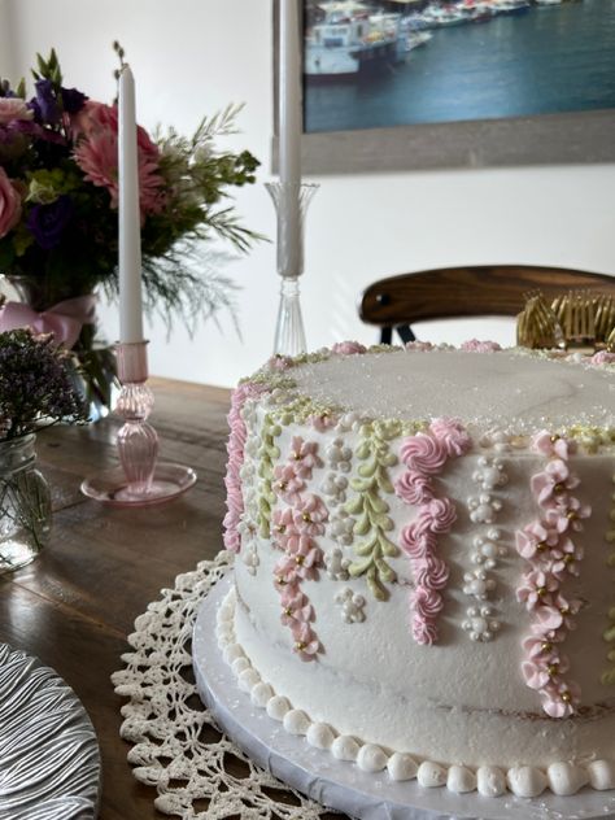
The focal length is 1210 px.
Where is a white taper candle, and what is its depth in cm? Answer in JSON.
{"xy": [129, 216], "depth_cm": 96.3}
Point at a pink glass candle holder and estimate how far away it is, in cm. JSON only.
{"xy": [138, 444], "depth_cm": 99.8}
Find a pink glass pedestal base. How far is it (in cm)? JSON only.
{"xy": [127, 498], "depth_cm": 99.5}
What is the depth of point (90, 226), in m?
1.074
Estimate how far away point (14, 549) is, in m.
0.888
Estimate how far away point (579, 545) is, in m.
0.668
